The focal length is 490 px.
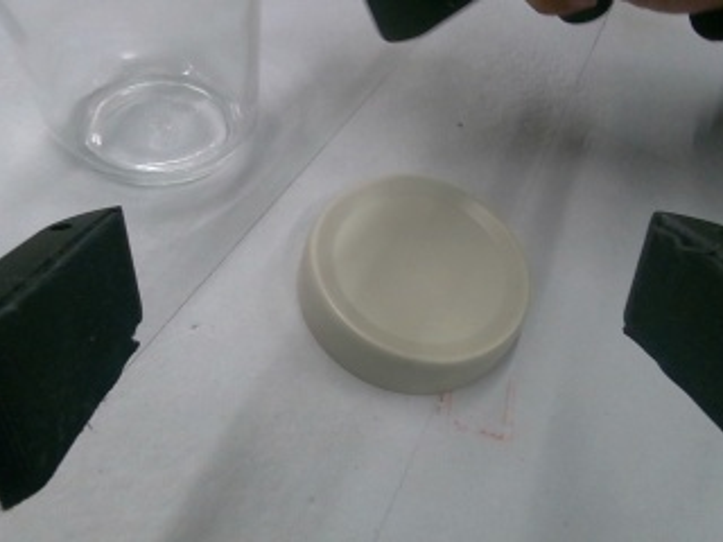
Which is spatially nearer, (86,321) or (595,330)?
(86,321)

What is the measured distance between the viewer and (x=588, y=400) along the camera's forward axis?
179mm

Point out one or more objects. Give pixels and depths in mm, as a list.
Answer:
- cream round lid (414, 281): 170 mm

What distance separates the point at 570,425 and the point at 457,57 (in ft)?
0.689

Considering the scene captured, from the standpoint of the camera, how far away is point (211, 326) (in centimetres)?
16.8

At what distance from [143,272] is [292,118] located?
4.07 inches

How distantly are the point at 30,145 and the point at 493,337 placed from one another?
19.7 cm

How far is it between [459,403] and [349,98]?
158mm

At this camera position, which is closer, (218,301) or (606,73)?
(218,301)

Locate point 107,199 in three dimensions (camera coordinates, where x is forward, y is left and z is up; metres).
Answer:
(0.189, 0.099, 0.028)

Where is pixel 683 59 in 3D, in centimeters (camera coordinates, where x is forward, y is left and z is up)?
(33.2, -21.7, 14.3)

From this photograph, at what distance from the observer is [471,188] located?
0.227 m

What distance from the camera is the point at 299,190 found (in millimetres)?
208

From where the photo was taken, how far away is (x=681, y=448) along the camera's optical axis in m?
0.175

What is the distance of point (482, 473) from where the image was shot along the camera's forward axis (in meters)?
0.158

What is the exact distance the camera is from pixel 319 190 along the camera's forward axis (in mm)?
210

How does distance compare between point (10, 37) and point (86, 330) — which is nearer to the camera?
point (86, 330)

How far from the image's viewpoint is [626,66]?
31.4 centimetres
